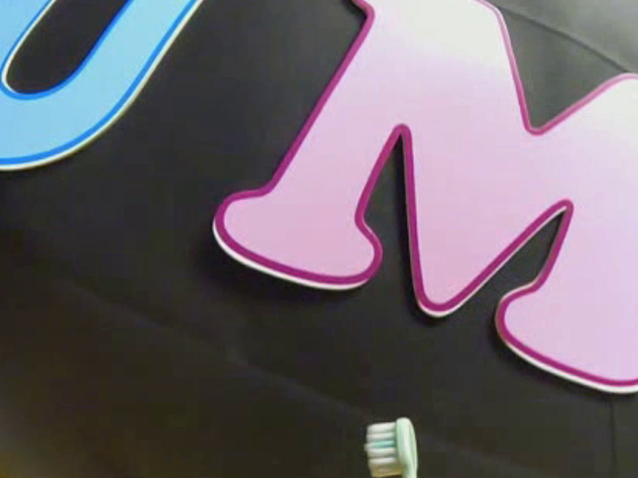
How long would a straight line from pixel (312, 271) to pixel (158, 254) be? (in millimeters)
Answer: 116 mm.
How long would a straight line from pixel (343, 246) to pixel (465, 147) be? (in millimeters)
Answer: 122 mm.
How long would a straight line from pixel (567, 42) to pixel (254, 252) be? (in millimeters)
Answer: 326 mm.
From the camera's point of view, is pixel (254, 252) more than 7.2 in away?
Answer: Yes.
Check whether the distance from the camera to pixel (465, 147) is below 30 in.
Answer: Yes.
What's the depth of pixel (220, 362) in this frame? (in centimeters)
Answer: 34.5 cm.
